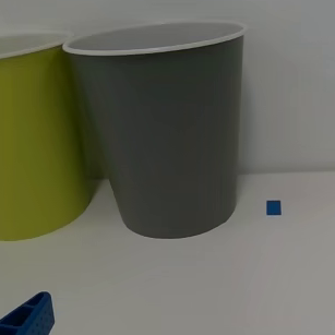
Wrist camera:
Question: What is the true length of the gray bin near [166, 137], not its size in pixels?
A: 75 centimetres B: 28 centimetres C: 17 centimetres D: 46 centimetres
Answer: B

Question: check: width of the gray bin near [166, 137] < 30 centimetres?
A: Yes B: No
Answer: A

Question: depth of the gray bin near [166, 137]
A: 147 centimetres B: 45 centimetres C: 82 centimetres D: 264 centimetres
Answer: B

